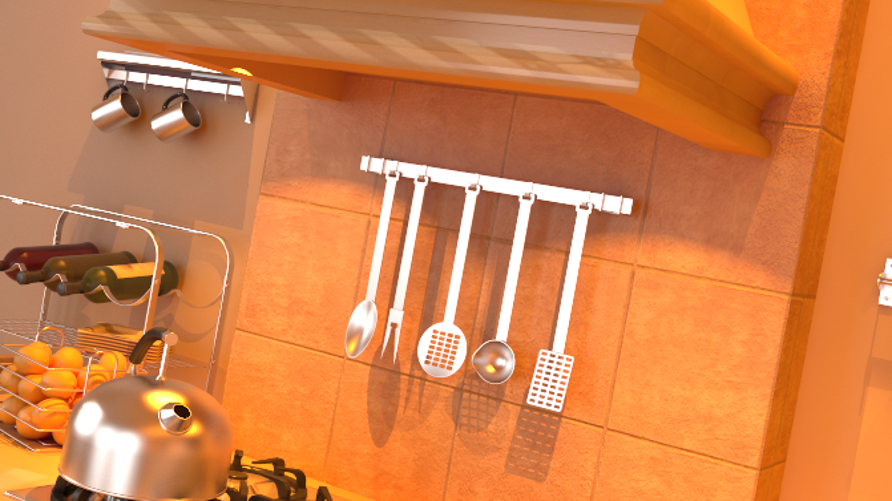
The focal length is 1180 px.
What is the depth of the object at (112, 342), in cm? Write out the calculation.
Opposite edges: (76, 333), (140, 340)
Physical size ~ 12.5 cm
Size in the image = sqrt((140 - 76)**2 + (340 - 333)**2) = 64 px
Distance from the camera = focal length * physical size / size in the image = 1180 * 12.5 / 64 = 230.5 cm
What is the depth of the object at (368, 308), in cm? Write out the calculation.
Opposite edges: (397, 178), (350, 358)
Physical size ~ 31.5 cm
Size in the image = sqrt((397 - 350)**2 + (358 - 178)**2) = 186 px
Distance from the camera = focal length * physical size / size in the image = 1180 * 31.5 / 186 = 199.8 cm
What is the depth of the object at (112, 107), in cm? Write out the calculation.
Opposite edges: (93, 122), (134, 97)
Physical size ~ 10.4 cm
Size in the image = sqrt((134 - 93)**2 + (122 - 97)**2) = 48 px
Distance from the camera = focal length * physical size / size in the image = 1180 * 10.4 / 48 = 255.7 cm
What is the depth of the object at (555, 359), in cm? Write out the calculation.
Opposite edges: (591, 205), (539, 407)
Physical size ~ 32.1 cm
Size in the image = sqrt((591 - 539)**2 + (407 - 205)**2) = 209 px
Distance from the camera = focal length * physical size / size in the image = 1180 * 32.1 / 209 = 181.2 cm
